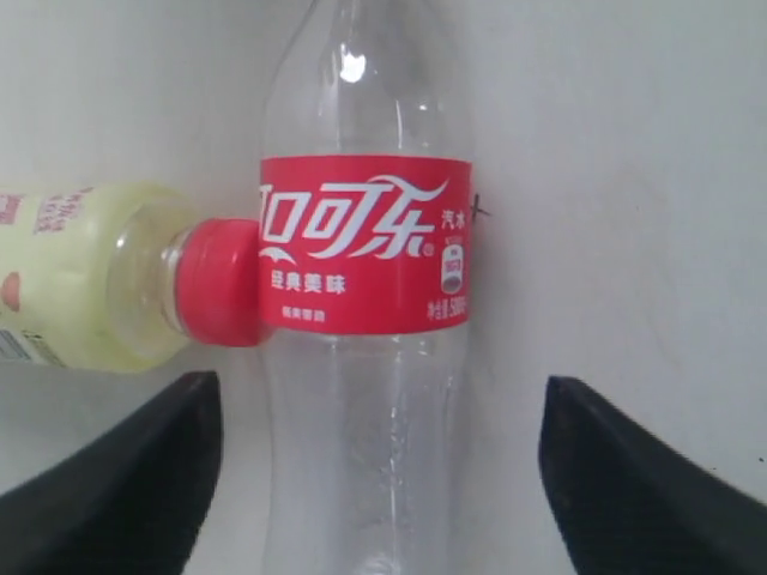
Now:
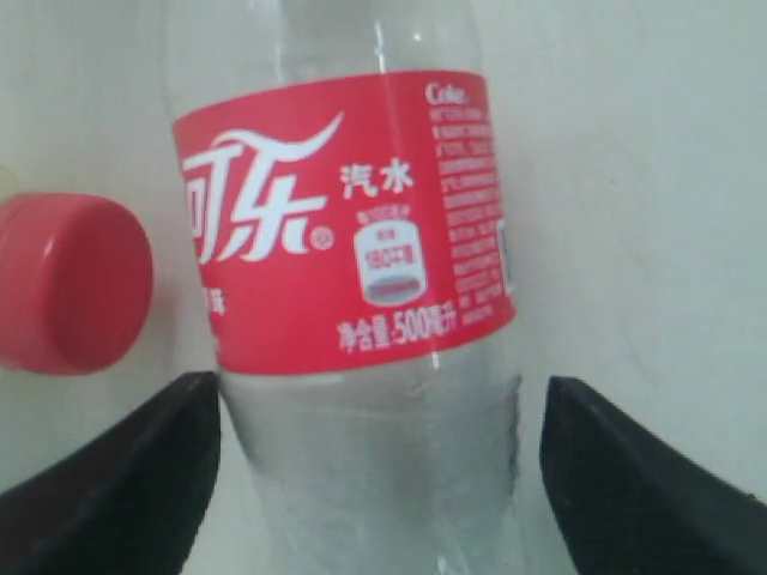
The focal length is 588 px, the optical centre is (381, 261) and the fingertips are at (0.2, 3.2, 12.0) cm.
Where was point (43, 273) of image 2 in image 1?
[232, 276]
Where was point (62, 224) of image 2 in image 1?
[242, 241]
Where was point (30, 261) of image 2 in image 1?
[223, 267]
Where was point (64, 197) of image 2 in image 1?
[239, 221]
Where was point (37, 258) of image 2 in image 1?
[228, 265]
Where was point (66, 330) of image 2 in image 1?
[244, 315]
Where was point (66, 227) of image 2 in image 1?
[244, 242]
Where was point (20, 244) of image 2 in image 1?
[216, 256]
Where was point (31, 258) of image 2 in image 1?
[224, 265]
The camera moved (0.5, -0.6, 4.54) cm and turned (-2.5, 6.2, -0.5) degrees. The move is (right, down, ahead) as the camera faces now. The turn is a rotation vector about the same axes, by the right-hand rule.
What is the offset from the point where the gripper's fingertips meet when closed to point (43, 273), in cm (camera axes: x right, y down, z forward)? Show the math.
Match in image 1: (232, 276)
Lens distortion: small
Without the rotation = (232, 276) rotated by (2.5, -6.2, 0.5) degrees = (162, 249)
Disparity in x = 162 − 43 = 119 px
Pixels from centre = 162 − 381 = -219 px
Depth = (focal length × move right − pixels from centre × move ahead) ÷ disparity = (588 × 0.5 − (-219) × 4.54) ÷ 119 = (294 − (-994.26)) ÷ 119 = 1288.26 ÷ 119 = 10.8 cm
Right of the camera = (x − centre x) × depth ÷ focal length = (43 − 381) × 10.8 ÷ 588 = -6.2 cm
Down from the camera = (y − centre y) × depth ÷ focal length = (273 − 261) × 10.8 ÷ 588 = 0.2 cm
From the fingertips = (right, down, depth) − fingertips = (-6.2, 0.2, 10.8) − (0.2, 3.2, 12.0) = (-6.4, -3.0, -1.2) cm
Would the fingertips close on that exact spot? no
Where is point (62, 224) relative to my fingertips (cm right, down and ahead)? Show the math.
Match in image 1: (242, 241)
Lens distortion: small
Without the rotation = (242, 241) rotated by (2.5, -6.2, 0.5) degrees = (173, 213)
Disparity in x = 173 − 62 = 111 px
Pixels from centre = 173 − 381 = -208 px
Depth = (focal length × move right − pixels from centre × move ahead) ÷ disparity = (588 × 0.5 − (-208) × 4.54) ÷ 111 = (294 − (-944.32)) ÷ 111 = 1238.32 ÷ 111 = 11.2 cm
Right of the camera = (x − centre x) × depth ÷ focal length = (62 − 381) × 11.2 ÷ 588 = -6.1 cm
Down from the camera = (y − centre y) × depth ÷ focal length = (224 − 261) × 11.2 ÷ 588 = -0.7 cm
From the fingertips = (right, down, depth) − fingertips = (-6.1, -0.7, 11.2) − (0.2, 3.2, 12.0) = (-6.3, -3.9, -0.8) cm
Would the fingertips close on that exact spot? no
